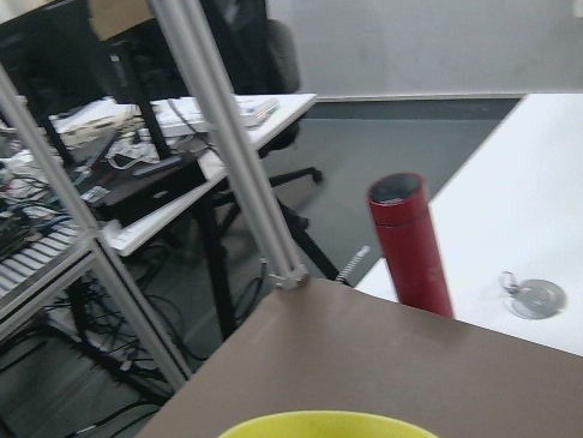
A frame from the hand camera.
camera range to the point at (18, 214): 1184 mm.
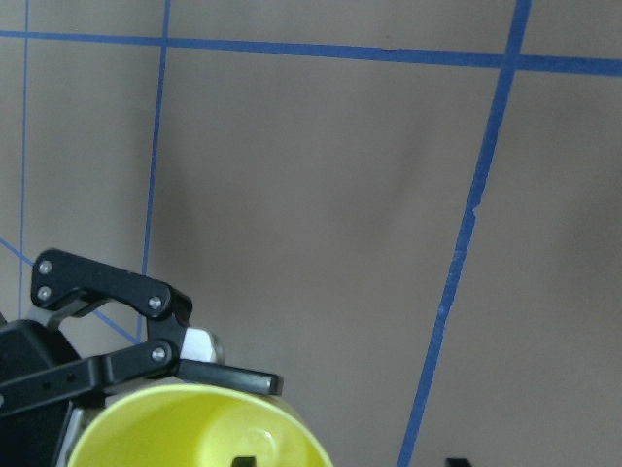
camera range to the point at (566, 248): 298 mm.
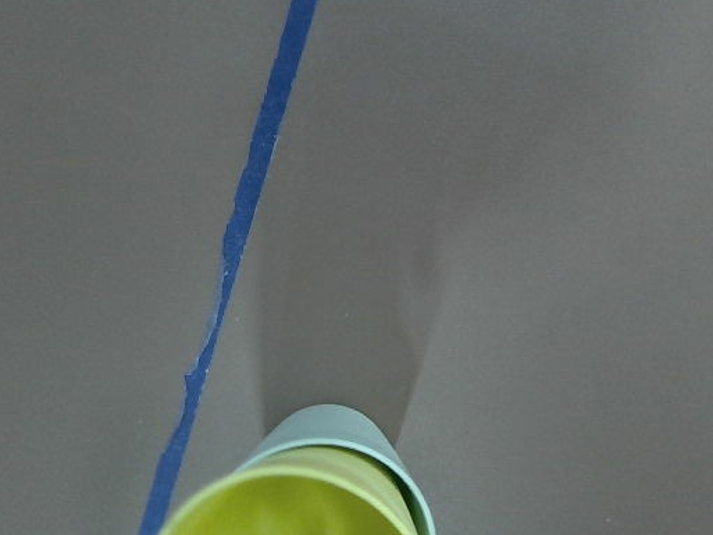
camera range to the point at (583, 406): 288 mm.
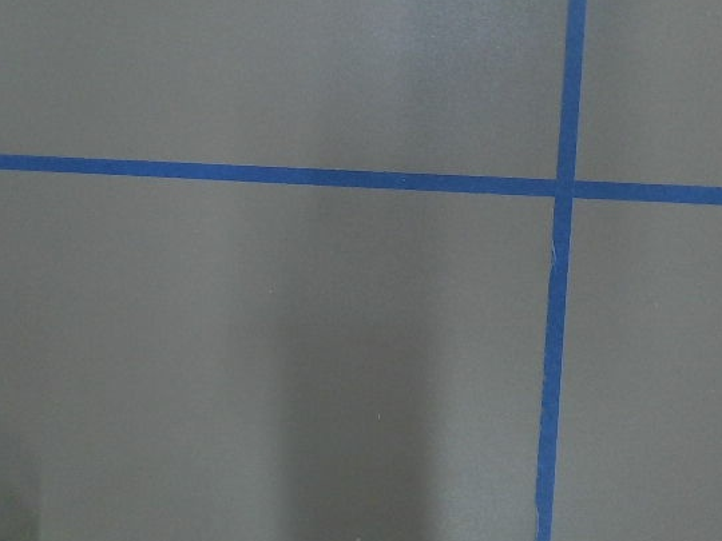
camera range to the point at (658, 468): 352 mm.
